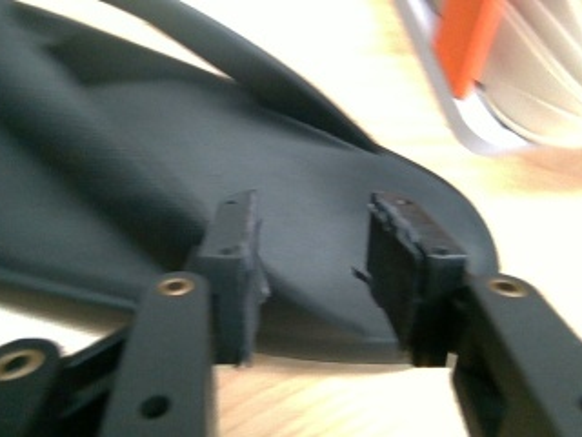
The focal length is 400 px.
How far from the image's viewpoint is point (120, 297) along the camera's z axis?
0.138 metres

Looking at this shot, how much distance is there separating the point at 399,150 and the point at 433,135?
0.089 ft

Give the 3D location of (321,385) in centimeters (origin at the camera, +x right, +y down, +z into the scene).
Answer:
(1.2, 6.8, 16.0)

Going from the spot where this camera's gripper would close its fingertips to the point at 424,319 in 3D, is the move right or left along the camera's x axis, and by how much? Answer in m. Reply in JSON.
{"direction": "right", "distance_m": 0.022}

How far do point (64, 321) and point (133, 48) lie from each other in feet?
0.421

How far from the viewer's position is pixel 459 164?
22.4 cm

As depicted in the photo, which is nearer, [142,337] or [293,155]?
[142,337]

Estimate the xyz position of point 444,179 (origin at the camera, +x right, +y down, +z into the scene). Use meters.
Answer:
(0.081, -0.021, 0.213)

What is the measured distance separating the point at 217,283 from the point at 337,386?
0.110 metres

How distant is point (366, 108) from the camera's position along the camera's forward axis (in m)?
0.218

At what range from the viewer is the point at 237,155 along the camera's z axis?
185 millimetres

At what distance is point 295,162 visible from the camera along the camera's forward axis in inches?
7.59

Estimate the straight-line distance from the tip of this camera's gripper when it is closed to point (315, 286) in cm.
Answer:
6.4

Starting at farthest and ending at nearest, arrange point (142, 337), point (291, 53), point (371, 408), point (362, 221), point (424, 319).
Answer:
point (291, 53), point (362, 221), point (371, 408), point (424, 319), point (142, 337)

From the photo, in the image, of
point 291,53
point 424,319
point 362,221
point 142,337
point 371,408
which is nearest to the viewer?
point 142,337

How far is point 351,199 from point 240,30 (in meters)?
0.110

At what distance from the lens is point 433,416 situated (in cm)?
17.0

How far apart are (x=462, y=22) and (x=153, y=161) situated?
7.14 inches

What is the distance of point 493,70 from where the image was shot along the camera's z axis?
0.734 feet

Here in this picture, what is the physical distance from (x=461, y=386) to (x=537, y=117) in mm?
192

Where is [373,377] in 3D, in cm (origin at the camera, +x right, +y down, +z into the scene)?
(3.5, 6.7, 16.8)

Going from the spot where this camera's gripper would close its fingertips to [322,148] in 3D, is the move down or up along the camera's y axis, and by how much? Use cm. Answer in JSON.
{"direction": "up", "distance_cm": 4.2}

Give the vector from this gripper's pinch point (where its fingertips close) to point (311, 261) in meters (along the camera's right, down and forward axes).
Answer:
(0.004, 0.013, 0.064)

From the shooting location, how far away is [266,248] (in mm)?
172

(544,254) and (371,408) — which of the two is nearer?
(371,408)

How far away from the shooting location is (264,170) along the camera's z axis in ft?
0.612

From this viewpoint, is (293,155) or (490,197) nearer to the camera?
(293,155)
